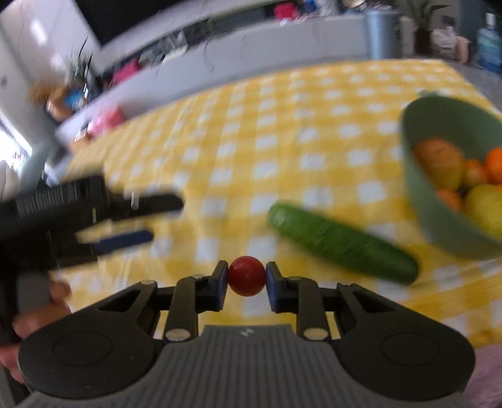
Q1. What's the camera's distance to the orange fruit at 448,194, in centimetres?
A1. 15.7cm, roughly.

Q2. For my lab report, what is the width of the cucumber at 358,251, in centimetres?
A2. Around 3.3cm across.

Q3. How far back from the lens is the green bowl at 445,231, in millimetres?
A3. About 137mm.

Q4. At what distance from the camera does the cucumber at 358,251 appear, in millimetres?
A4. I'd estimate 172mm.

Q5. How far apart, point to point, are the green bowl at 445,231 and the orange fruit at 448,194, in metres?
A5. That's roughly 0.047m.

